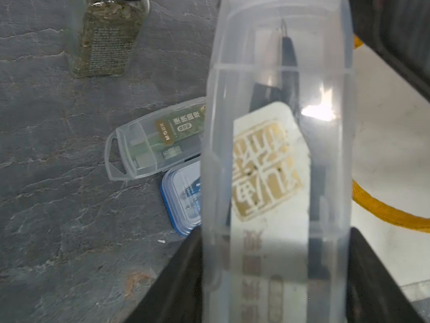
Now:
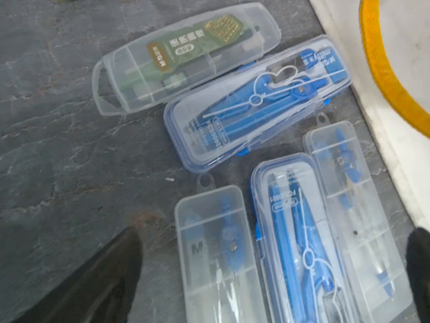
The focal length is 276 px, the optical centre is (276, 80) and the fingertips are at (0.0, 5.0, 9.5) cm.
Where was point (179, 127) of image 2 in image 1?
[175, 193]
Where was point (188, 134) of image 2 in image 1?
[183, 199]
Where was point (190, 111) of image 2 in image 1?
[186, 179]
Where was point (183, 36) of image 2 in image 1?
[183, 116]
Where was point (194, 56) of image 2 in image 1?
[191, 133]
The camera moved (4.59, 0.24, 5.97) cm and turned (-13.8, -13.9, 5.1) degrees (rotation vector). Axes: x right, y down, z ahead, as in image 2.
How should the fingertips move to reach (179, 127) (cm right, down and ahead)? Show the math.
In image 1: (175, 193)
Lens distortion: small
Corrected for the turn = (175, 193) rotated by (13.8, 13.9, -5.1) degrees = (257, 122)
Disparity in x = 257 − 179 = 78 px
Pixels from centre = 257 − 276 = -19 px
Depth = (focal length × move right − pixels from centre × move ahead) ÷ disparity = (276 × 4.59 − (-19) × 5.97) ÷ 78 = (1266.84 − (-113.43)) ÷ 78 = 1380.27 ÷ 78 = 17.7 cm
Right of the camera = (x − centre x) × depth ÷ focal length = (179 − 276) × 17.7 ÷ 276 = -6.2 cm
Down from the camera = (y − centre y) × depth ÷ focal length = (127 − 80) × 17.7 ÷ 276 = 3.0 cm
Offset = (right, down, depth) − fingertips = (-6.2, 3.0, 17.7) − (0.0, 5.0, 9.5) = (-6.2, -2.0, 8.2) cm
Between the fingers? no
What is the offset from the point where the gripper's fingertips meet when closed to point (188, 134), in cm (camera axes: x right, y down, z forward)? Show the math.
In image 1: (183, 199)
Lens distortion: small
Corrected for the turn = (183, 199) rotated by (13.8, 13.9, -5.1) degrees = (264, 127)
Disparity in x = 264 − 188 = 76 px
Pixels from centre = 264 − 276 = -12 px
Depth = (focal length × move right − pixels from centre × move ahead) ÷ disparity = (276 × 4.59 − (-12) × 5.97) ÷ 76 = (1266.84 − (-71.64)) ÷ 76 = 1338.48 ÷ 76 = 17.6 cm
Right of the camera ≈ -5.6 cm
Down from the camera ≈ 3.2 cm
Offset = (right, down, depth) − fingertips = (-5.6, 3.2, 17.6) − (0.0, 5.0, 9.5) = (-5.6, -1.8, 8.1) cm
Between the fingers? no
